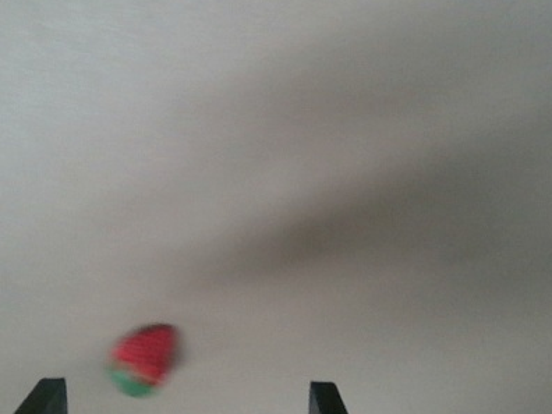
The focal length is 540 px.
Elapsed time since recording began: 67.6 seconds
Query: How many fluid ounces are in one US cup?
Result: 8 fluid ounces
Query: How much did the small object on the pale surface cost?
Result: The photo can't show what it cost, so I can't tell.
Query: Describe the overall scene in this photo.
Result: A small red and green object that looks like a strawberry lies on a plain, pale greyish surface, towards the lower left. Soft, blurry shadows stretch across the surface, and two dark gripper tips poke in at the bottom edge.
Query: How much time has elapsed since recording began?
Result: 67.6 seconds have elapsed since recording began.
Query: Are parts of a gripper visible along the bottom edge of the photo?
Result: Yes, two dark gripper tips show at the bottom edge.
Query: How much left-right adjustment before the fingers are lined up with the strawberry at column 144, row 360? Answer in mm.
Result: left 34 millimeters
